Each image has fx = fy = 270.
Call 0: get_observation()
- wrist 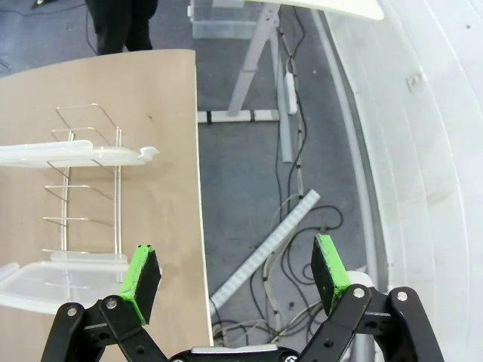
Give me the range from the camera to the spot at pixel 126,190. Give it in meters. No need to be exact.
0.4 m

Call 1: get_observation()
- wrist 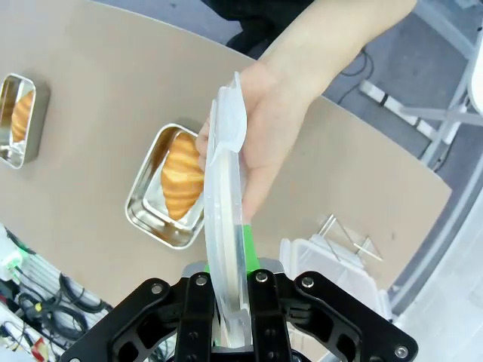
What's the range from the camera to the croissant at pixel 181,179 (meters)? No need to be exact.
0.4 m

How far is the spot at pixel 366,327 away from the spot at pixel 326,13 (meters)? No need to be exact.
0.2 m

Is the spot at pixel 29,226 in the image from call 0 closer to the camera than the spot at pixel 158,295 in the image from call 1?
No

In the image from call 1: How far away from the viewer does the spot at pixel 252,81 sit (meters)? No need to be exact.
0.2 m

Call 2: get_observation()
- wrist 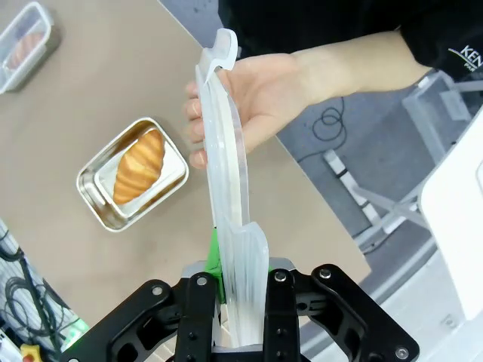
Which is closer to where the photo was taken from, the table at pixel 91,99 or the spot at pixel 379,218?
The table at pixel 91,99

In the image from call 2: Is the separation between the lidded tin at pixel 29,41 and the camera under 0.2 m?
No

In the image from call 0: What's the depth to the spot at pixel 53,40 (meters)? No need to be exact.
1.3 m

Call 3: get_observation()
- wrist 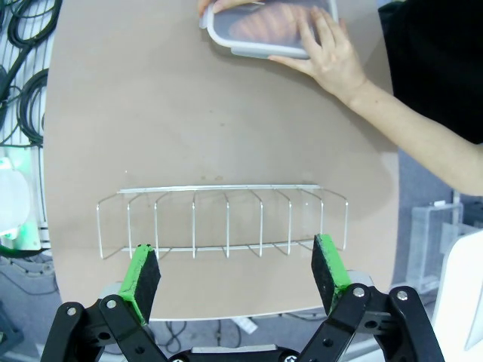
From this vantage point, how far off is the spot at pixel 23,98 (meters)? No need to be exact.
0.5 m

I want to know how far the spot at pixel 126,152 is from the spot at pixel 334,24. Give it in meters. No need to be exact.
0.4 m

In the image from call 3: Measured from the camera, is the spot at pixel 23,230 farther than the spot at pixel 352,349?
No

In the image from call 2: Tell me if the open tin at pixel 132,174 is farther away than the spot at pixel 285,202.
No

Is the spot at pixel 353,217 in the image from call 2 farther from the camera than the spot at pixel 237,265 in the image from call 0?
Yes

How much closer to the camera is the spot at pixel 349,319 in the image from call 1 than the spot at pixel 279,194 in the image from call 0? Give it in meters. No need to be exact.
1.3 m

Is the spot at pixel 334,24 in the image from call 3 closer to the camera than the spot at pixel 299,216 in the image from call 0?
Yes

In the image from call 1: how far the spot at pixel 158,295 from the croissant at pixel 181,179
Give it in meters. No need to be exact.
0.3 m

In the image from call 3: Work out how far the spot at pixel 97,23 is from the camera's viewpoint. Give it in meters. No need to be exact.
0.4 m

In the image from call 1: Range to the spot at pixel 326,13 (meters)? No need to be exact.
0.2 m

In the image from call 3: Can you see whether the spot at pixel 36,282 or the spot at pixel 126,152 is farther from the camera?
The spot at pixel 36,282

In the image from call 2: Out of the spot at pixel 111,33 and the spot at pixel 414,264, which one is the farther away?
The spot at pixel 414,264

